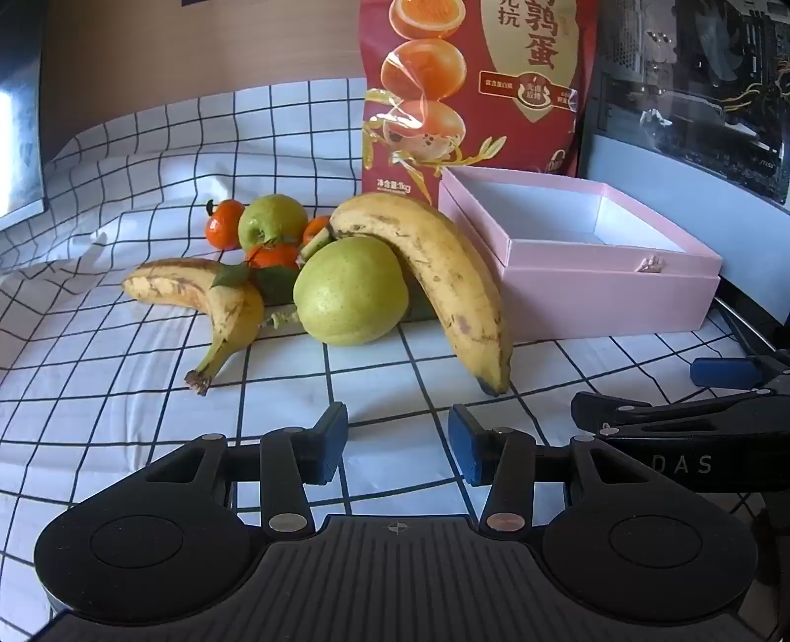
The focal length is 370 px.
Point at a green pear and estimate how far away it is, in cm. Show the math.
Position in the image: (350, 291)
Opposite edges: (296, 309), (403, 274)
Size in the image = sqrt((403 - 296)^2 + (309 - 274)^2) = 113 px
True size: about 6.0 cm
Depth = focal length * true size / size in the image = 370 * 6.0 / 113 = 19.6 cm
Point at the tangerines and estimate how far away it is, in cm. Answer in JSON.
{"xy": [223, 223], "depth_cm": 31.1}
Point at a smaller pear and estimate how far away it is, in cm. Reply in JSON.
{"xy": [271, 220], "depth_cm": 27.5}
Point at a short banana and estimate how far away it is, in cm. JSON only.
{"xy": [197, 301], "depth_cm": 22.8}
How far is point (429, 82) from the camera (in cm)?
31.0
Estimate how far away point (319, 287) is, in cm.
18.7
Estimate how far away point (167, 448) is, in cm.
14.9
